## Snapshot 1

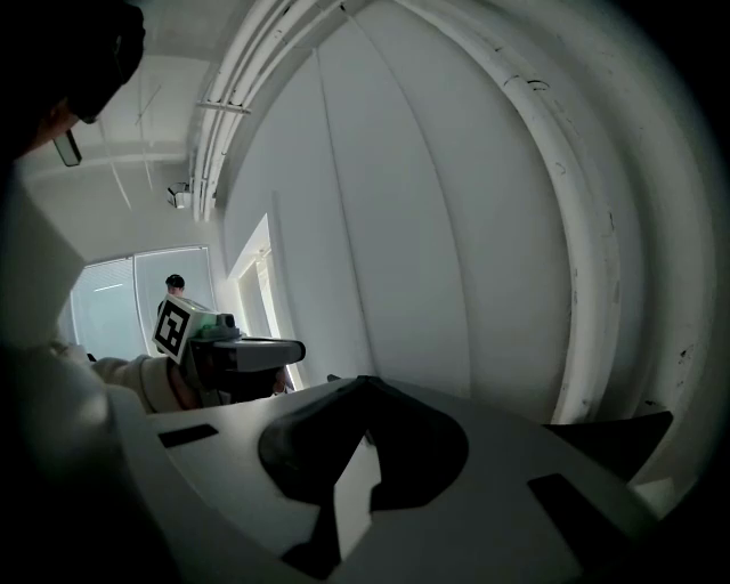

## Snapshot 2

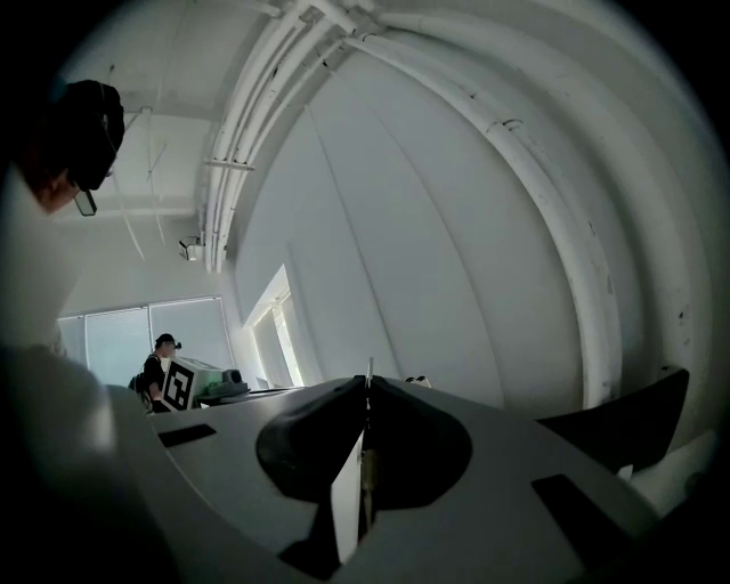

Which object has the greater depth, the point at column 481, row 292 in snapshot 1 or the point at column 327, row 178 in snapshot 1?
the point at column 327, row 178 in snapshot 1

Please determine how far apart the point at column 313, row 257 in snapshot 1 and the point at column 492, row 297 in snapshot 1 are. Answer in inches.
23.7 inches

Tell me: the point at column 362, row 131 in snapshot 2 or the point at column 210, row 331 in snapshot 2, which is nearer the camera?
the point at column 362, row 131 in snapshot 2

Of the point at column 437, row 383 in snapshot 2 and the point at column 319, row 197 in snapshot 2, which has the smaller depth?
the point at column 437, row 383 in snapshot 2

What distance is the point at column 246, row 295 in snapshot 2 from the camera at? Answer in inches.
75.4 inches

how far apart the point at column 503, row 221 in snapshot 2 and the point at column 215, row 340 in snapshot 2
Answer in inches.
135.3 inches

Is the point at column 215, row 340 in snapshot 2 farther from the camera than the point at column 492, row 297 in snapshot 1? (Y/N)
Y

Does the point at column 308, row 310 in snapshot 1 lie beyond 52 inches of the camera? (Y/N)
N

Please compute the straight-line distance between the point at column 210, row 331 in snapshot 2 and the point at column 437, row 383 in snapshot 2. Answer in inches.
127.7 inches

